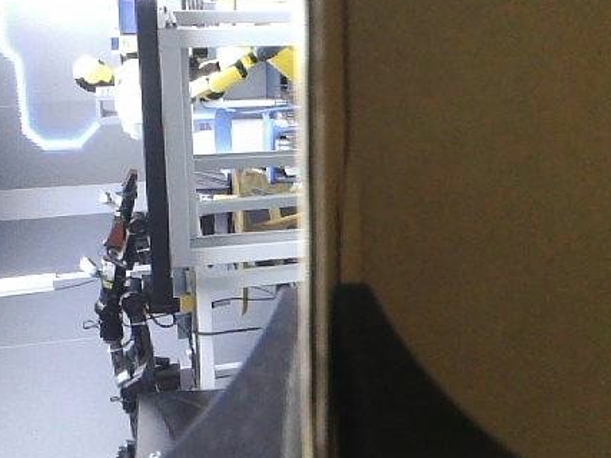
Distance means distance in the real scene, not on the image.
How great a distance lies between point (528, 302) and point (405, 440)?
8.6 centimetres

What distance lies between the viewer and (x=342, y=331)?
0.101 m

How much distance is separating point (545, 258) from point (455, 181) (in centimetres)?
2.7

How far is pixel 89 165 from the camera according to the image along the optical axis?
5199 millimetres

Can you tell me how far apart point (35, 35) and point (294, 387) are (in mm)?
5175

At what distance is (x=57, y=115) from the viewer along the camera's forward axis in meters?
4.996

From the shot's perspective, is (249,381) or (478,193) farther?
(478,193)

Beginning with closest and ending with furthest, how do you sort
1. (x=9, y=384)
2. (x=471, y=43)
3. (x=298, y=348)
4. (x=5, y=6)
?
1. (x=298, y=348)
2. (x=471, y=43)
3. (x=9, y=384)
4. (x=5, y=6)

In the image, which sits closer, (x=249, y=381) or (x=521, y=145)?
(x=249, y=381)

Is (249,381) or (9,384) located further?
(9,384)

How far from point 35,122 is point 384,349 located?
209.19 inches

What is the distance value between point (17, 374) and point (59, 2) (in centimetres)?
243.2

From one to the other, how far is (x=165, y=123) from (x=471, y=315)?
3.832ft

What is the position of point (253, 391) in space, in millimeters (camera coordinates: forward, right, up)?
(87, -6, -19)

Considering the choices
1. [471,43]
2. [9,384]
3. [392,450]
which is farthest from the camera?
[9,384]

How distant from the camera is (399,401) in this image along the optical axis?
0.083 metres

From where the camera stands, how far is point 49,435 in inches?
139.57

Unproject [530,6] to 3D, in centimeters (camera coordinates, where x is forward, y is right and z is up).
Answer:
(13.6, 4.4, 4.4)

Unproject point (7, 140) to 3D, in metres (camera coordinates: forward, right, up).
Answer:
(4.990, -2.082, 0.622)

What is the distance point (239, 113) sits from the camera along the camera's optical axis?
3396 millimetres

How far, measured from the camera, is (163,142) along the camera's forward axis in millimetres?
1277

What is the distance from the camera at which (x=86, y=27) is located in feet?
15.744

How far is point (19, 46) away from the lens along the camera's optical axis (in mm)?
4747
